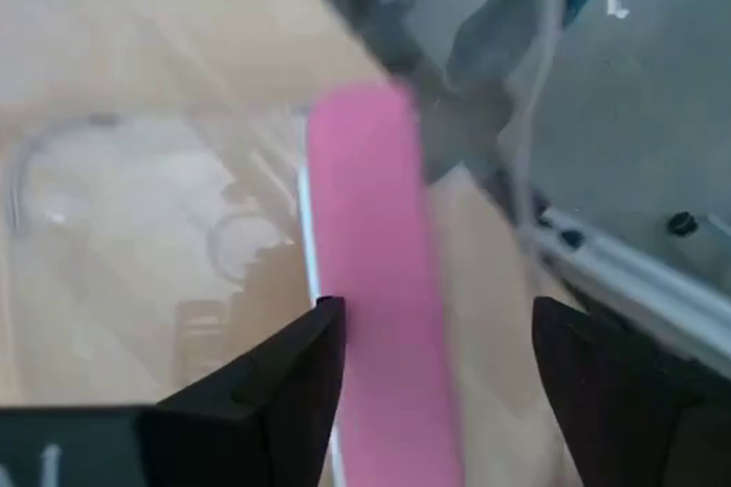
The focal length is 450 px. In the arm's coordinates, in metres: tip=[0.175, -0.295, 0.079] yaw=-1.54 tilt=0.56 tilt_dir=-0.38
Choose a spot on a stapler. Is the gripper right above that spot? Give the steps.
Stapler: at (377, 279)
Where the gripper would land: (431, 319)
Offset right in the image ≈ -0.015 m
Offset up in the image ≈ 0.010 m
Image right, in the arm's axes = (cos(yaw), sin(yaw)) = (cos(-1.54), sin(-1.54)) = (0.031, -1.000)
Image up, in the arm's axes = (-sin(yaw), cos(yaw)) = (1.000, 0.031)
Move = offset right × image right + offset up × image up = -0.015 × (0.031, -1.000) + 0.010 × (1.000, 0.031) = (0.010, 0.015) m
Target = tip + move = (0.175, -0.295) + (0.010, 0.015) = (0.185, -0.280) m
Distance to move = √(0.010² + 0.015²) = 0.018 m
Lined up (within 0.02 m)? 0.018 < 0.02, so yes
